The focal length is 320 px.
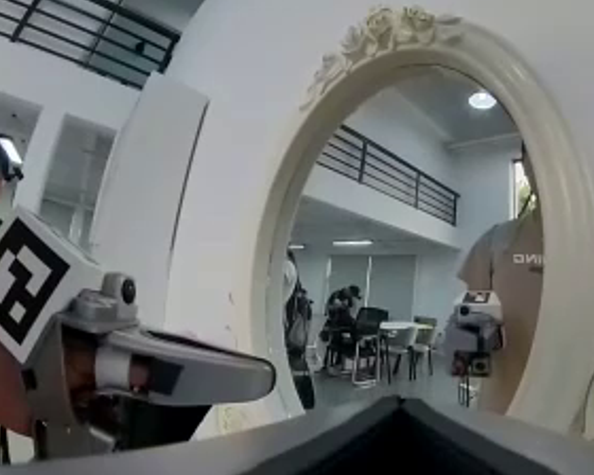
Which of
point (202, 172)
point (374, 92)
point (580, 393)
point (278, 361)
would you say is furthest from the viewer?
point (202, 172)

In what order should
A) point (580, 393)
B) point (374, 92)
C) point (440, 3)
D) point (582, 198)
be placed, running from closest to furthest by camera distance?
point (580, 393) < point (582, 198) < point (440, 3) < point (374, 92)

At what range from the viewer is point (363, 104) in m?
0.465

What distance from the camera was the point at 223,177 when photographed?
0.862 metres

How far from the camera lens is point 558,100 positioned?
20.4 centimetres

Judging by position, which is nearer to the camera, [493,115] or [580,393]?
[580,393]

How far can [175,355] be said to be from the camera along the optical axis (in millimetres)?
186

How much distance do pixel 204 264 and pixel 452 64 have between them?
743 mm

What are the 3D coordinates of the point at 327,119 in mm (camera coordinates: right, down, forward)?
(44, -192, 512)

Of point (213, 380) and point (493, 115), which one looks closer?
point (213, 380)

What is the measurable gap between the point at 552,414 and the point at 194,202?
1.061 metres

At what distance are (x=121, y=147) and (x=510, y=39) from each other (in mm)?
1223

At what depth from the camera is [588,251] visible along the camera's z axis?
6.33 inches

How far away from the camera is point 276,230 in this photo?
23.09 inches

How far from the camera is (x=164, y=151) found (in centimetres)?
121.0

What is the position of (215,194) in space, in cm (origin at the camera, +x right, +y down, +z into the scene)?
(-22.2, -11.6, 89.5)

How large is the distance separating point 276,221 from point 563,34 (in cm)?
50.0

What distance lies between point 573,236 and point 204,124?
1193mm

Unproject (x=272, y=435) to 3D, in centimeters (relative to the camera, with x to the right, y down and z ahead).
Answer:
(-0.9, 5.3, 8.2)

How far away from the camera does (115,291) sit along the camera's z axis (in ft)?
0.744

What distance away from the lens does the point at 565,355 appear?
16.3 cm

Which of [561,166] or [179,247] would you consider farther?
[179,247]

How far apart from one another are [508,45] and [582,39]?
0.076m
